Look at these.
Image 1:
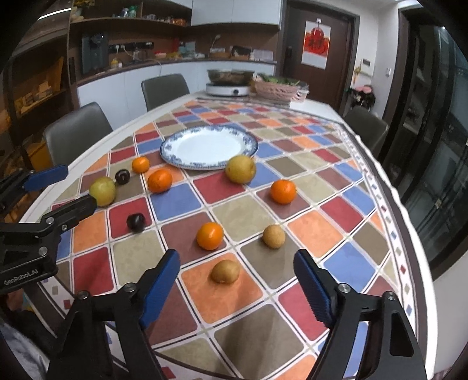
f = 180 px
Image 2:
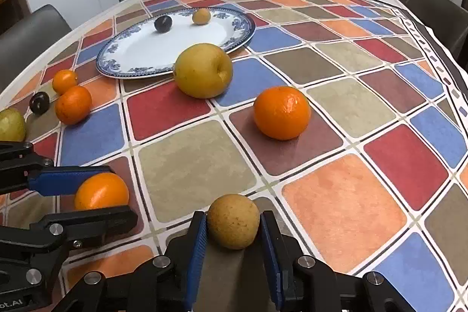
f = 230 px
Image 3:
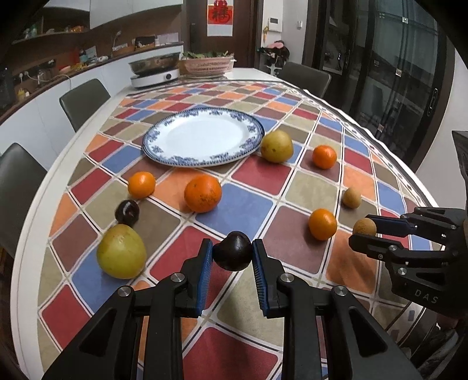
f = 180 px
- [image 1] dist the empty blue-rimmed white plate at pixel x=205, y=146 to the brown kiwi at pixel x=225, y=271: 30 centimeters
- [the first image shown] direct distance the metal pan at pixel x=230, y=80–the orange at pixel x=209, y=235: 86 centimeters
